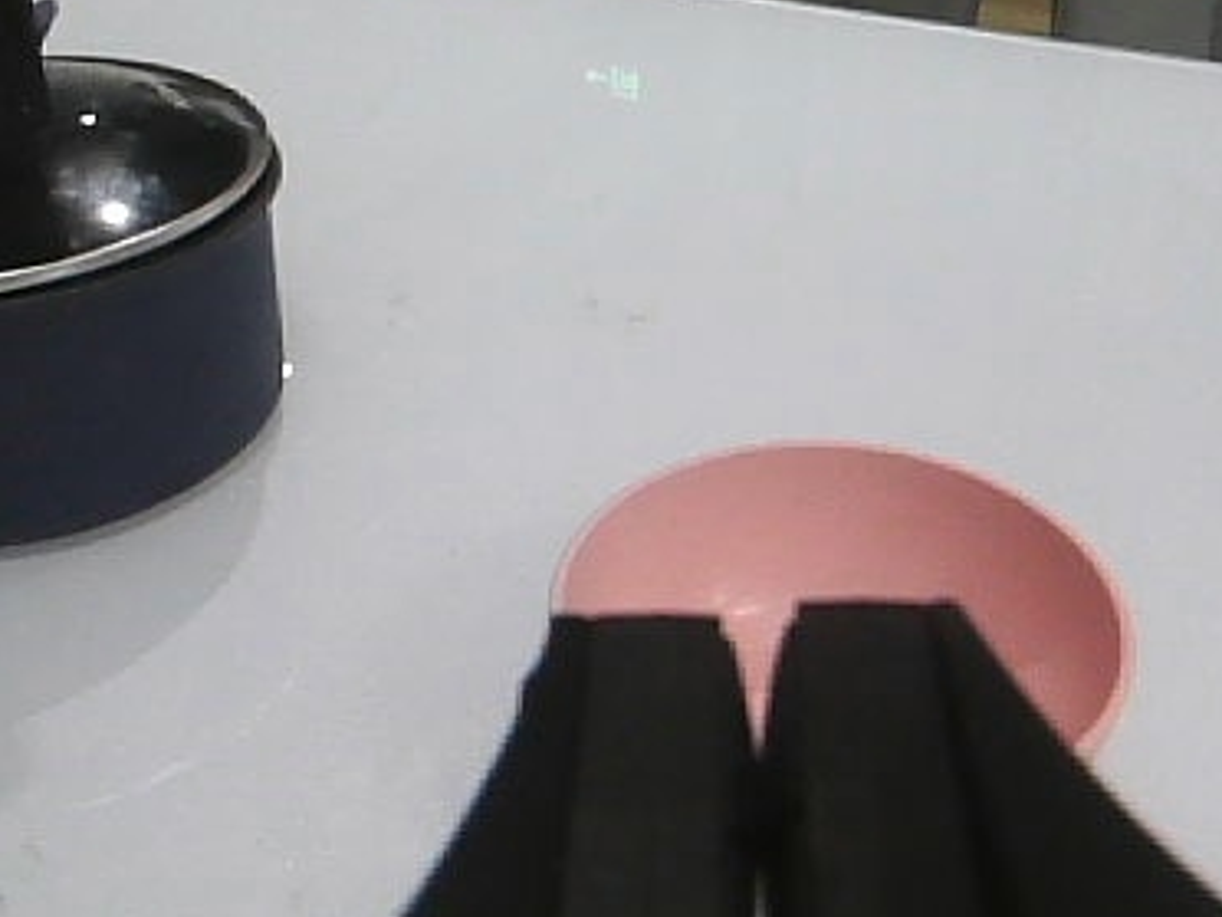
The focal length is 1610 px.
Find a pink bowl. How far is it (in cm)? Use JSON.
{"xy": [740, 537], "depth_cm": 43.0}
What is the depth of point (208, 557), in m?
0.48
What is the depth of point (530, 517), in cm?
49.9
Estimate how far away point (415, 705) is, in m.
0.42
